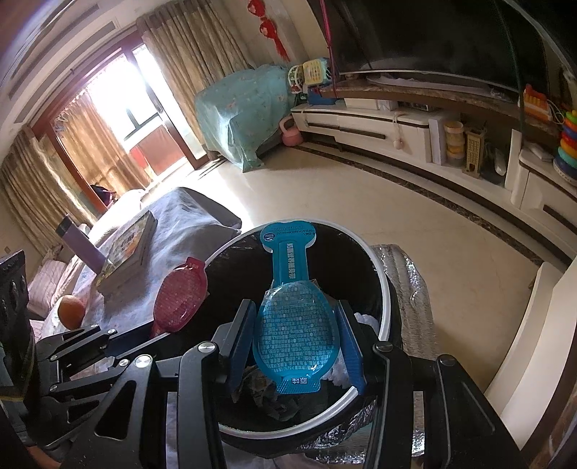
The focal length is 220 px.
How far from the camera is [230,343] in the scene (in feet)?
0.247

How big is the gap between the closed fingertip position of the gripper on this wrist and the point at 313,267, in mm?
116

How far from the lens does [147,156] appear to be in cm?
279.2

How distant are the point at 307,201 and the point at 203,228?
2.684 feet

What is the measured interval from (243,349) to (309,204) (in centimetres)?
103.9

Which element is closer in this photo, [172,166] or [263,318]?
[263,318]

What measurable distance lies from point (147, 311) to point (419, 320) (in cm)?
46.5

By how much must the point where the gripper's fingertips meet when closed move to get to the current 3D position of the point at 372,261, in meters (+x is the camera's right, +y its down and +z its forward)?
(0.056, -0.027, 0.025)

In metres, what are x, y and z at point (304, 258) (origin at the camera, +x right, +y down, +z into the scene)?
(0.006, 0.006, 0.129)

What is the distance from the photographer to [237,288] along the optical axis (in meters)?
0.246

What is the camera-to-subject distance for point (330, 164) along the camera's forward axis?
1.283 metres

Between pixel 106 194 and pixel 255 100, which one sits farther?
pixel 106 194

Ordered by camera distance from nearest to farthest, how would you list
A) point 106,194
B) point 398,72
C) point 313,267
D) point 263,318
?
point 263,318
point 313,267
point 398,72
point 106,194

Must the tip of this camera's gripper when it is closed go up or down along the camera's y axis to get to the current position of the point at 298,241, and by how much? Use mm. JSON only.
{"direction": "up", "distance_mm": 40}

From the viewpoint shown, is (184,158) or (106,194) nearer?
(106,194)

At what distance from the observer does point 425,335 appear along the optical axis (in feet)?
1.148

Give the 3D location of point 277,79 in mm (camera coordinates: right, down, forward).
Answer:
(-120, -1275, 1333)

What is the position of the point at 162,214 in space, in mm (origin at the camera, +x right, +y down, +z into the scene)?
(-298, -76, 445)

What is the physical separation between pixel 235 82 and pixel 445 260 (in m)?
2.026

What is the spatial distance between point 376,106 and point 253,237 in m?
1.037

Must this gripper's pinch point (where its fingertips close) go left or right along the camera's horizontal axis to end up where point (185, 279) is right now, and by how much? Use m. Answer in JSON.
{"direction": "left", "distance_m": 0.075}

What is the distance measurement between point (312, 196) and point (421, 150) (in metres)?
0.594

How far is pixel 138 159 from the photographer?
272.8cm

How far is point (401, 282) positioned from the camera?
43.9cm

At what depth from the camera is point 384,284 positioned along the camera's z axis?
137 millimetres

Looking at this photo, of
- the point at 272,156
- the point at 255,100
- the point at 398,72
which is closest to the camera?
the point at 398,72

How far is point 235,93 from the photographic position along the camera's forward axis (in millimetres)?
1475
